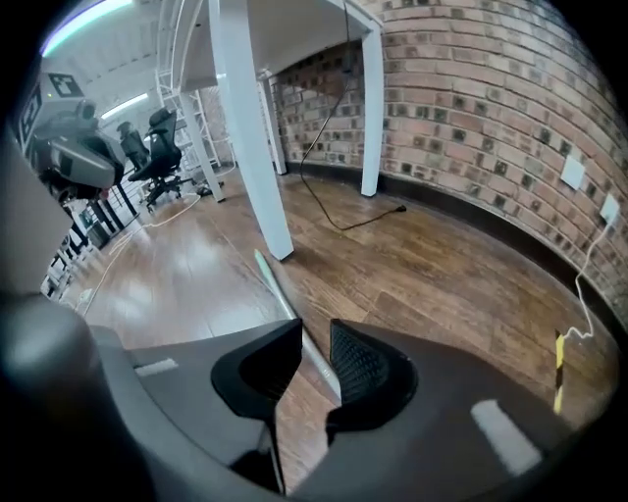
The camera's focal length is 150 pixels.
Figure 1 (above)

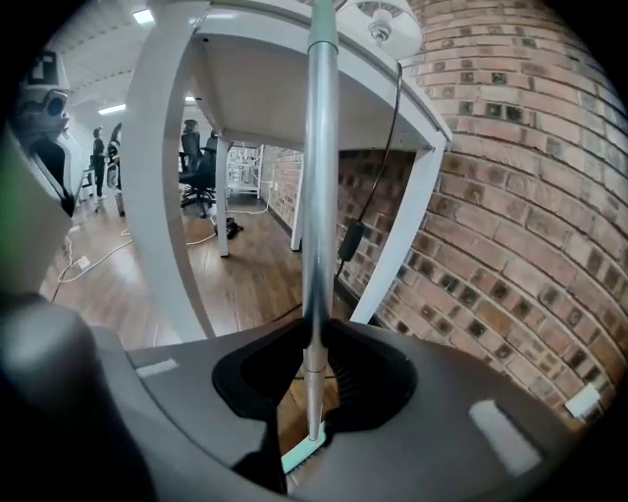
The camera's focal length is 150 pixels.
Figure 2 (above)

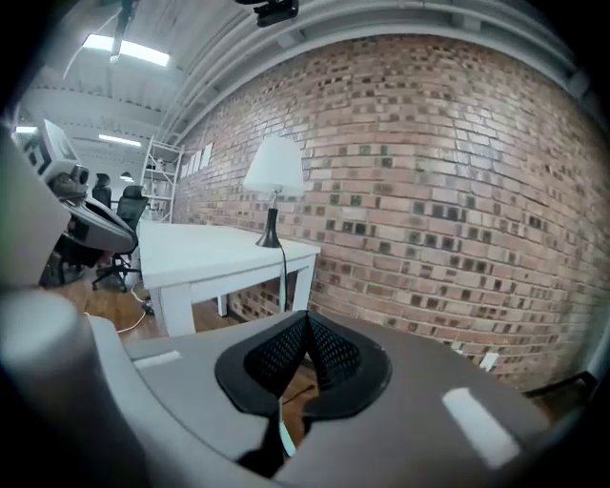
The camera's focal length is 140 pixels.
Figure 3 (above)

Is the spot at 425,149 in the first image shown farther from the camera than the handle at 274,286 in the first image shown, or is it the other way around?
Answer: The spot at 425,149 in the first image shown
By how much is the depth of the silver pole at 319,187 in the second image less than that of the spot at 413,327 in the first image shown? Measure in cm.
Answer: 16.2 centimeters
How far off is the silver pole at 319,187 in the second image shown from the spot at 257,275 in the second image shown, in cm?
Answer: About 80.4 centimeters
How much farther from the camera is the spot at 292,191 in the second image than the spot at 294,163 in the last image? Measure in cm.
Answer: 81.0 centimeters
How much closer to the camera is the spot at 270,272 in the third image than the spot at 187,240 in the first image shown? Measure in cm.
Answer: 14.5 centimeters
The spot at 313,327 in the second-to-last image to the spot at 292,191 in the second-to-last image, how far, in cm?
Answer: About 128.1 centimeters
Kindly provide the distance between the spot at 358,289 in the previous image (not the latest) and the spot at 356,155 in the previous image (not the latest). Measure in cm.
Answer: About 60.9 centimeters
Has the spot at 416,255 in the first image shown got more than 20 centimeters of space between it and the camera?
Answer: Yes
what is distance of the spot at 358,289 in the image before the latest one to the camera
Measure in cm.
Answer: About 64.7 centimeters
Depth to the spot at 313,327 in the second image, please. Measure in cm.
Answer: About 9.6 centimeters
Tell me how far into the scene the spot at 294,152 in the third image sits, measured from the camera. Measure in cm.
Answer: About 42.6 centimeters
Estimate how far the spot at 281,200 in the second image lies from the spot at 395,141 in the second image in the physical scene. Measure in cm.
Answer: About 132.7 centimeters
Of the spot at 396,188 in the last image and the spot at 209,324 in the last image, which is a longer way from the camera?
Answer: The spot at 209,324 in the last image
